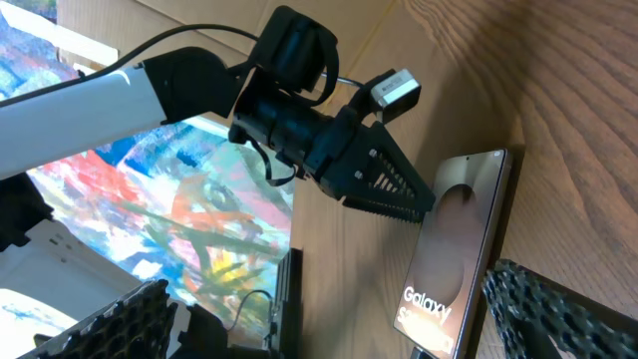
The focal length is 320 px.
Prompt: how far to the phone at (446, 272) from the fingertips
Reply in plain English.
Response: That's about 7.3 in.

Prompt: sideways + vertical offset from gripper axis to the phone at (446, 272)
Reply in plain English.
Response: Shift 3.9 in right and 3.8 in down.

